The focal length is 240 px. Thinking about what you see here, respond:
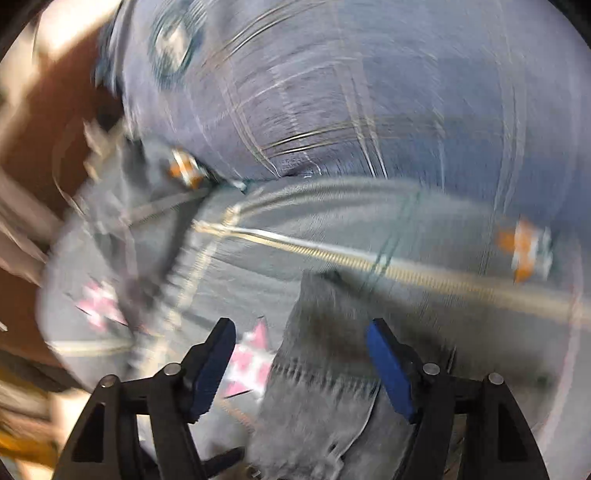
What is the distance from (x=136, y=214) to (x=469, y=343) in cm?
45.5

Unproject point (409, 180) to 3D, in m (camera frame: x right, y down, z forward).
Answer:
(0.126, -0.067, 0.240)

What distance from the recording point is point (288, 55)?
0.684 feet

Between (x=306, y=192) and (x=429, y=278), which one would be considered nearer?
(x=429, y=278)

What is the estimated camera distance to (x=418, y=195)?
0.229 m

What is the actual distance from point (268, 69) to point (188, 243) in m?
0.285

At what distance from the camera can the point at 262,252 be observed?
0.919 ft

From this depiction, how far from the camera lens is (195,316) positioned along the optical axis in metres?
0.281

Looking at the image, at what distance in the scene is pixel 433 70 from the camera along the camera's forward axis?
15.3cm

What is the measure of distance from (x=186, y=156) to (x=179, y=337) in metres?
0.284

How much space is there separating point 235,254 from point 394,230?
193mm

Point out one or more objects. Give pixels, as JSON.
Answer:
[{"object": "pants", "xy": [325, 391]}]

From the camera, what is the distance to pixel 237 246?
0.305 m

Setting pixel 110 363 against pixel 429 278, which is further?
pixel 110 363

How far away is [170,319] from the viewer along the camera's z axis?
30.4 cm

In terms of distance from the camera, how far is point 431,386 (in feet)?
0.193

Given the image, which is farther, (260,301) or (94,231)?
(94,231)

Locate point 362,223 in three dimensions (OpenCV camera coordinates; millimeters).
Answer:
(69, -18, 243)
